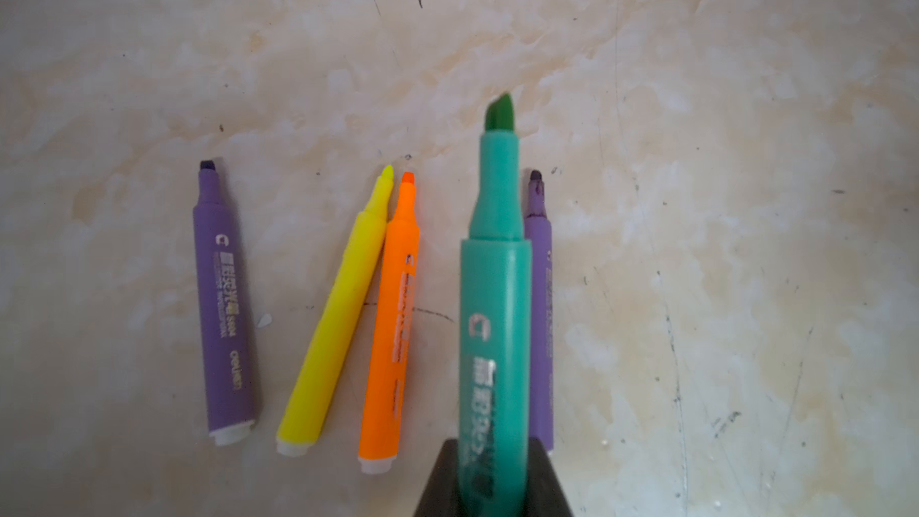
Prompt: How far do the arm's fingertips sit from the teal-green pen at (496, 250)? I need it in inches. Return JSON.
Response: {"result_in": 2.4}

